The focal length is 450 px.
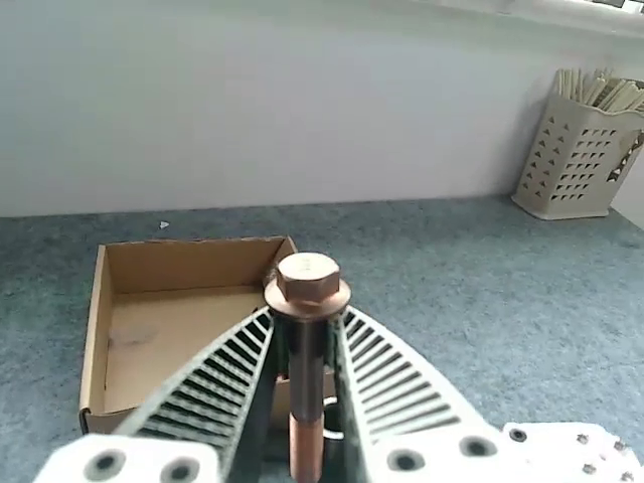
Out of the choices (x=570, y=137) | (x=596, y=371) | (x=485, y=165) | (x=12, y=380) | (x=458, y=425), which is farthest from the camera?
(x=485, y=165)

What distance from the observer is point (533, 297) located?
18.64 inches

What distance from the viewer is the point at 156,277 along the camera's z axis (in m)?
0.375

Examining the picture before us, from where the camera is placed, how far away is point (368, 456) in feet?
0.245

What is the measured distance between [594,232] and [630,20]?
0.882 ft

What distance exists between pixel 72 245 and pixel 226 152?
6.90 inches

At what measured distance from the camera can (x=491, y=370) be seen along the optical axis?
1.225 ft

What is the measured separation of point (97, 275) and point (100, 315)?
1.26 inches

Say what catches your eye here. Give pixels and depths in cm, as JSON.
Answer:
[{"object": "bolt", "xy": [307, 287], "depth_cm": 11.5}, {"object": "perforated basket", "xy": [579, 141], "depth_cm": 57.4}]

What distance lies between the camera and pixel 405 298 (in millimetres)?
435

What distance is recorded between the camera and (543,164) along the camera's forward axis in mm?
621

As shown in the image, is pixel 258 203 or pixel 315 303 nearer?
pixel 315 303

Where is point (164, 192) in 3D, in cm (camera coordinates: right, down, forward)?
(-16.8, -5.3, 48.8)

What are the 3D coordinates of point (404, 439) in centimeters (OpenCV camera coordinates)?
(1.4, 3.4, 7.8)

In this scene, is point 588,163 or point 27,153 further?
point 588,163

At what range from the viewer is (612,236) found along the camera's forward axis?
628 millimetres

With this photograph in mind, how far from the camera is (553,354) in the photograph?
402mm

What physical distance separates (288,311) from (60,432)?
0.236 metres
